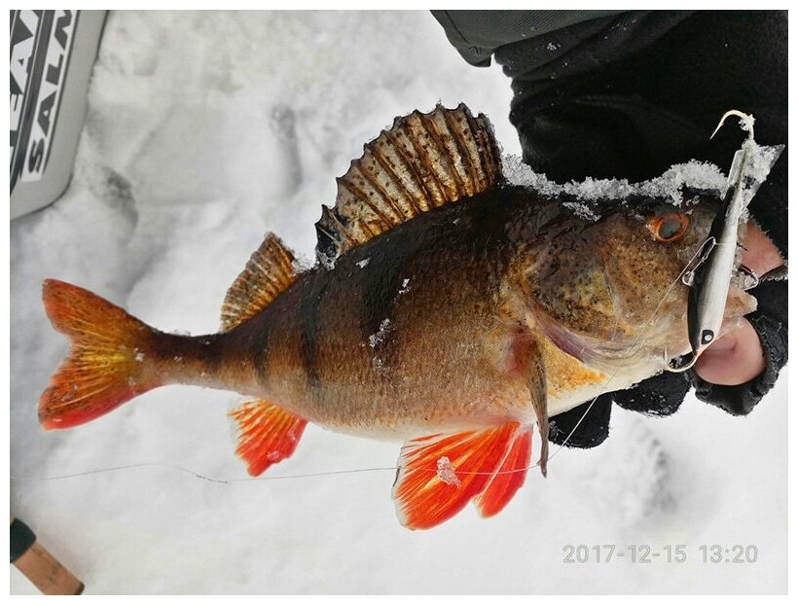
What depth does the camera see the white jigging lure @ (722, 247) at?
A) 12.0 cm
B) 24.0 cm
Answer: B
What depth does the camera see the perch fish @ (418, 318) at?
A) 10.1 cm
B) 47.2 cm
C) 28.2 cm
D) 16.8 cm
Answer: C
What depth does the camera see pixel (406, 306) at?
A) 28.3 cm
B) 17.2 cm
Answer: A
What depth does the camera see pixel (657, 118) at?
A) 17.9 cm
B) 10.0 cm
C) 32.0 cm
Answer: C
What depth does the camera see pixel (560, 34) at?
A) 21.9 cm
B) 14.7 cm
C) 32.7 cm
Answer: C
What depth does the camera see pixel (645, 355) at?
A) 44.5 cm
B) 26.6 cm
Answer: B
